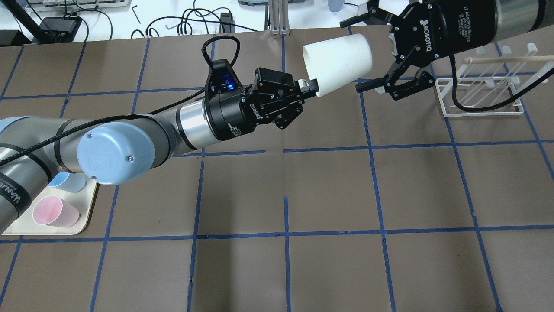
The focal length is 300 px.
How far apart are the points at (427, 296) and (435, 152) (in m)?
0.38
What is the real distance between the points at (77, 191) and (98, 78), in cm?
41.2
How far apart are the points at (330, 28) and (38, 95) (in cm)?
102.7
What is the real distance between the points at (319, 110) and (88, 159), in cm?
69.1
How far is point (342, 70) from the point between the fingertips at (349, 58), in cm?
3.3
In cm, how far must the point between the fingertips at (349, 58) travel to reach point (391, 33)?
6.3
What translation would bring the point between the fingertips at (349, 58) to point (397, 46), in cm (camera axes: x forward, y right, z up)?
-2.4, 5.9, 0.9
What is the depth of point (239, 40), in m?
1.07
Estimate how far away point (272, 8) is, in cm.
96.9
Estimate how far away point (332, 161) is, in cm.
86.2
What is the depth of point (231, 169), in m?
0.87
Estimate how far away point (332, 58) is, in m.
0.40
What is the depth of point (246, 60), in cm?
103.3
